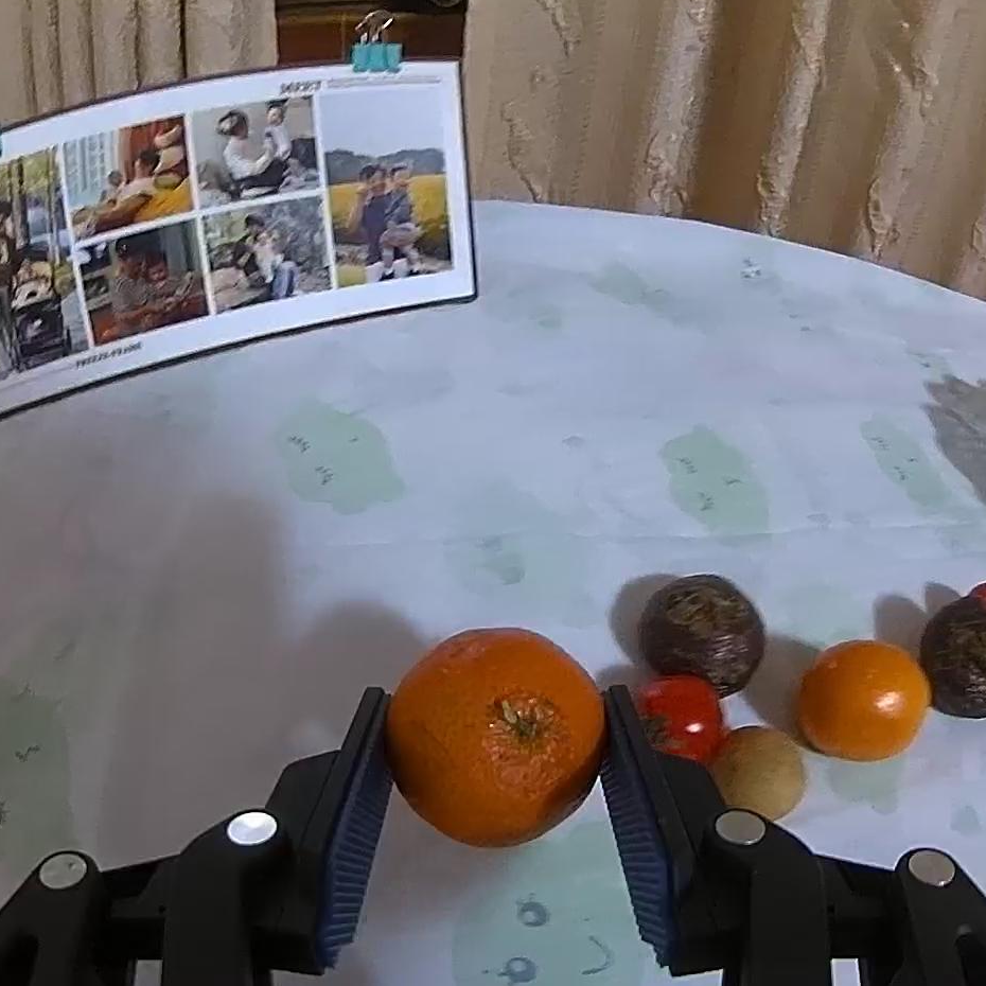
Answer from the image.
Splitting the photo down the middle, which half would be wrong to throw away if the red tomato at pixel (681, 716) is needed, left or right?
A. right
B. left
Answer: A
For a viewer looking at a mirror reflection of this photo, which item sits on the right-hand side, the mandarin orange at pixel (495, 737) or the photo card at pixel (196, 236)?
A. the photo card
B. the mandarin orange
Answer: A
Counting the mandarin orange at pixel (495, 737) and the red tomato at pixel (681, 716), how many lie further right in the image than the red tomato at pixel (681, 716): none or one?
A. one
B. none
Answer: B
In a depth visualization where nearer surfaces are drawn brighter, which would appear darker, the dark passion fruit at pixel (702, 634) or the mandarin orange at pixel (495, 737)?
A. the dark passion fruit
B. the mandarin orange
Answer: A
After mirroring the image horizontally, which of the two has the larger x coordinate, the tan round fruit at pixel (760, 772) or the photo card at pixel (196, 236)?
A. the tan round fruit
B. the photo card
Answer: B
